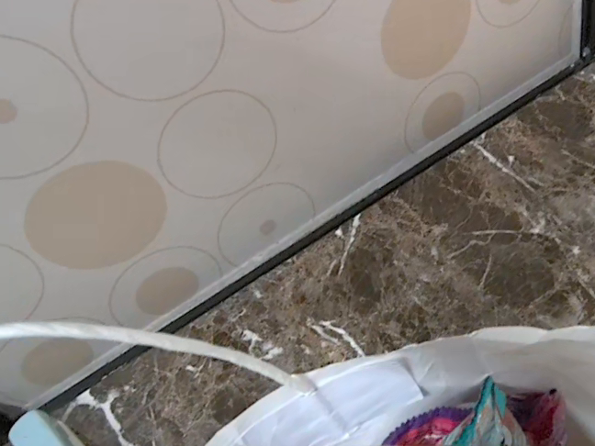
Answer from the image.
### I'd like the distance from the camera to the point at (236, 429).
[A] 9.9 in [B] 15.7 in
[A]

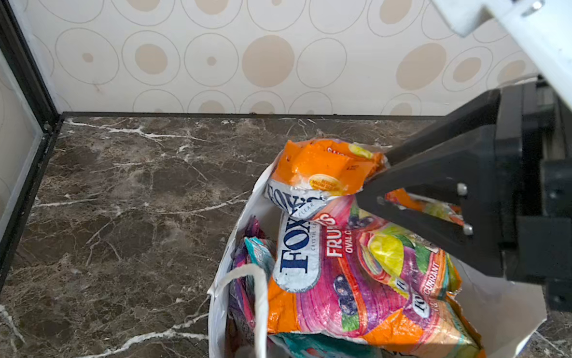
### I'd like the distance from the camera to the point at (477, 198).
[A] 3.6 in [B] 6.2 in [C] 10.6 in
[B]

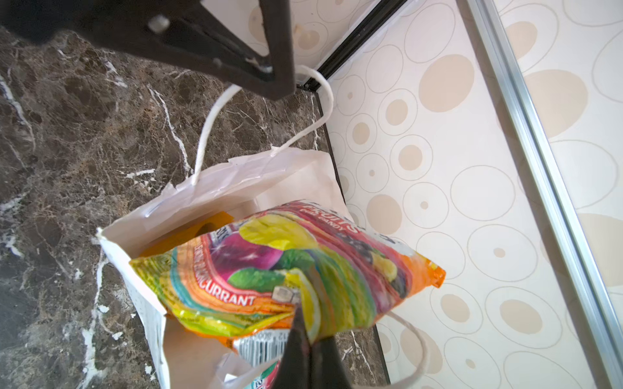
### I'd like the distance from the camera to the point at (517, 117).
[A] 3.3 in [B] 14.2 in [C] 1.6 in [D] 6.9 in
[B]

